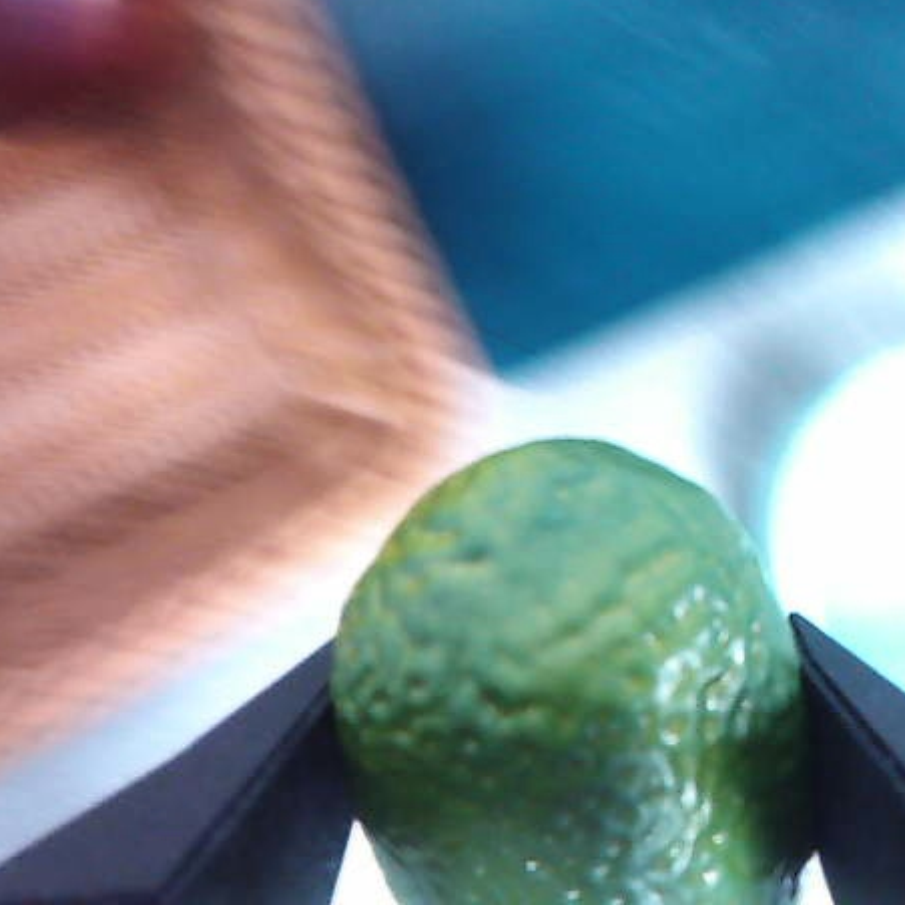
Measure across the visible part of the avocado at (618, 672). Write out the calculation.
Physical size: about 4.9 cm
Edge pixels: (334, 672), (799, 672)
Size in the image = 799 - 334 = 465 px
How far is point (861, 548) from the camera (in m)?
0.348
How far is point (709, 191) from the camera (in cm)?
32.2
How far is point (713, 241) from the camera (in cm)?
32.3
